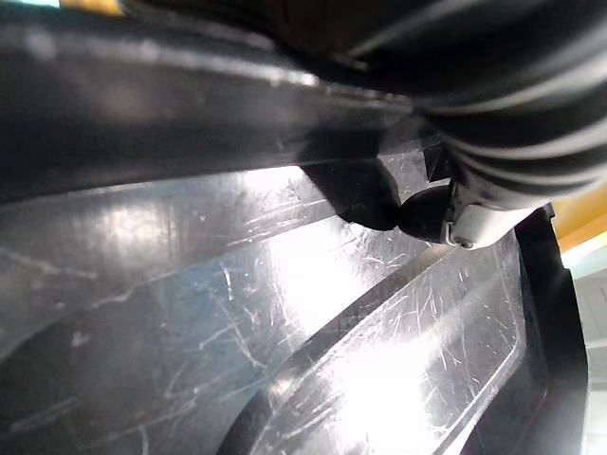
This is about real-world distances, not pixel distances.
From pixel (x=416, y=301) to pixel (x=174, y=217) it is 8.6 cm.
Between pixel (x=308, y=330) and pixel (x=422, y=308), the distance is 4.9 cm.
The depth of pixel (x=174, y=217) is 6.7 cm.
